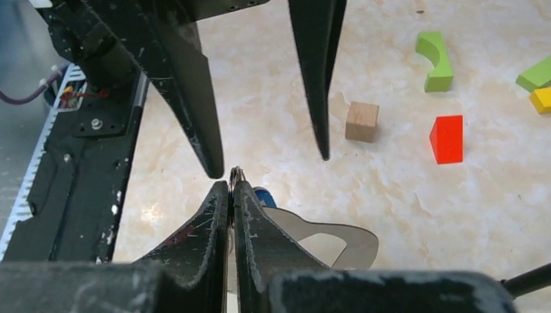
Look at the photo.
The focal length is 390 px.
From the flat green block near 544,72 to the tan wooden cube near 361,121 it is 21.7 cm.
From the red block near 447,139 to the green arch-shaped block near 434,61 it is 12.3 cm.
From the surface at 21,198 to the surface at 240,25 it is 36.7 cm.
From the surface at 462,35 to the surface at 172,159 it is 39.6 cm.
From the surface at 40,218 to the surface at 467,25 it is 57.0 cm.
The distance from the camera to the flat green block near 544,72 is 45.0 cm.
